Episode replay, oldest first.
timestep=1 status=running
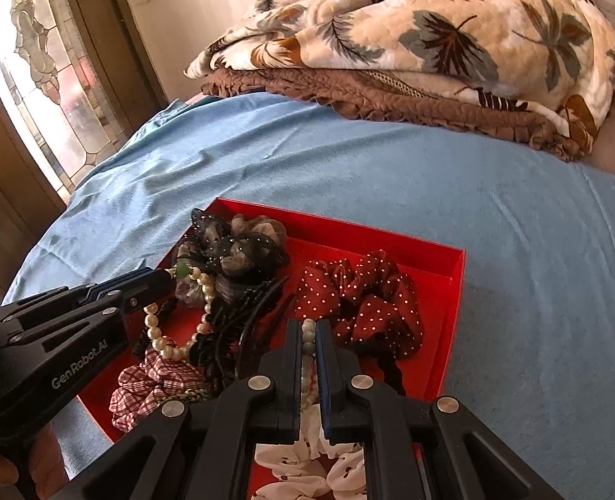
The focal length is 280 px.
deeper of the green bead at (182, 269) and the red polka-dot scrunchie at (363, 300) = green bead
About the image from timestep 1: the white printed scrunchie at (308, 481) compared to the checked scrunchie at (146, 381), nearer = white printed scrunchie
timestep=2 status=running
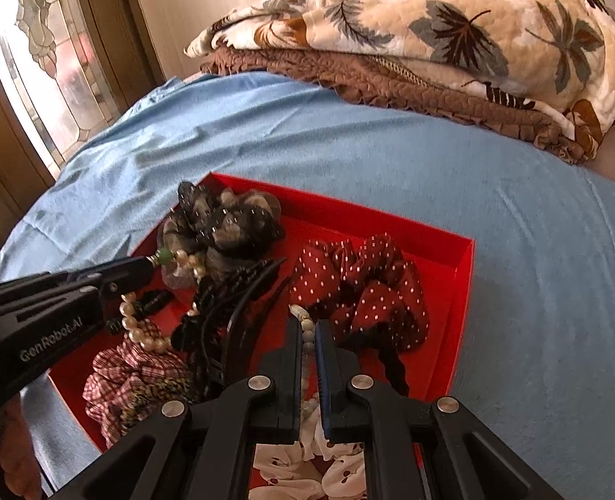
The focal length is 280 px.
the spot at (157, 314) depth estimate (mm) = 191
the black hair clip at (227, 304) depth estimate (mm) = 157
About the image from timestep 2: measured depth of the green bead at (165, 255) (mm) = 179
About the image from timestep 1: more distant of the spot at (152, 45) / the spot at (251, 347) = spot at (152, 45)
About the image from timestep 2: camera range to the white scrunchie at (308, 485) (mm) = 96
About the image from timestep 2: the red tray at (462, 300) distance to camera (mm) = 151
